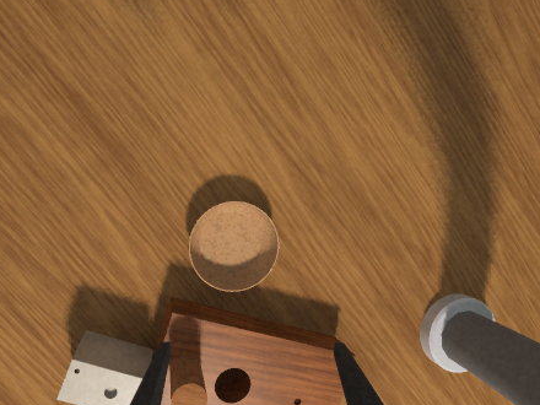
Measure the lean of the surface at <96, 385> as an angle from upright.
90°
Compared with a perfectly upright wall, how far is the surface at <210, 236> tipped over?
90°
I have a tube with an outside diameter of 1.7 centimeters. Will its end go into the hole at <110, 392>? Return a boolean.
False
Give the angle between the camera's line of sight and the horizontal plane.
75°
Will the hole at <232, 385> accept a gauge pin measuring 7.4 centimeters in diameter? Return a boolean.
False
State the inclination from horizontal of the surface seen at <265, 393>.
0°
